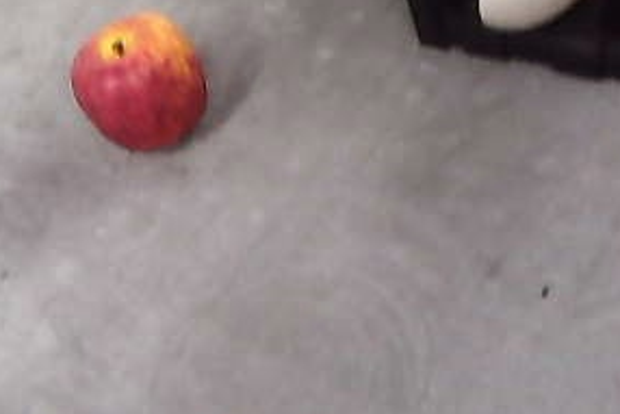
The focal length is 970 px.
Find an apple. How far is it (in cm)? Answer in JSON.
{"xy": [139, 72], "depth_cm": 52.9}
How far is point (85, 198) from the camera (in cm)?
57.7
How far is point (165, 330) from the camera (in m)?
0.497
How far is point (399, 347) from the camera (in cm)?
43.6
